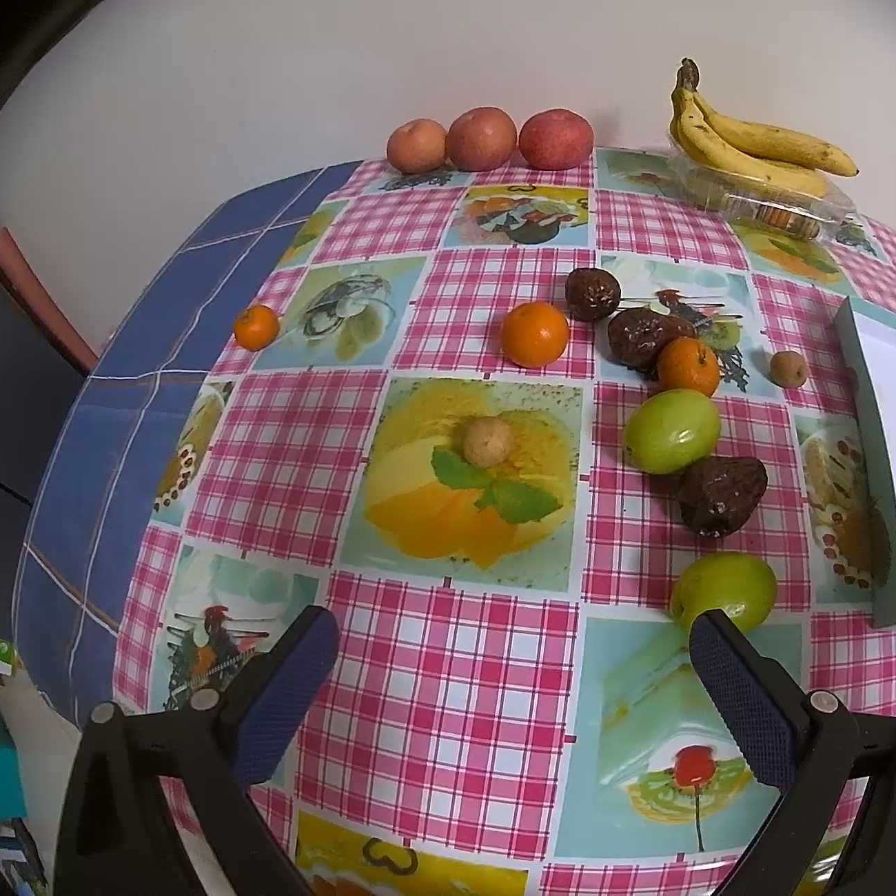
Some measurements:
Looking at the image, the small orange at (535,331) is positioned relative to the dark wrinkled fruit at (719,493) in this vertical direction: up.
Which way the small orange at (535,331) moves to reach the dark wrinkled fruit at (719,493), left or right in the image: right.
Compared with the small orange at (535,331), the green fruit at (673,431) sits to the right in the photo.
